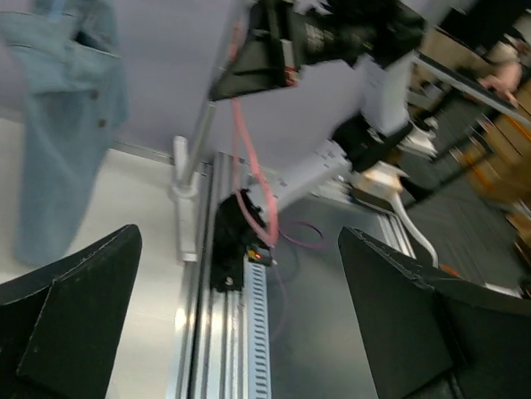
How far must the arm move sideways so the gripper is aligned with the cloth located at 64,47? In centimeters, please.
left 20.7
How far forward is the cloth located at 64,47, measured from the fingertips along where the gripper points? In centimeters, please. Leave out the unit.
29.2
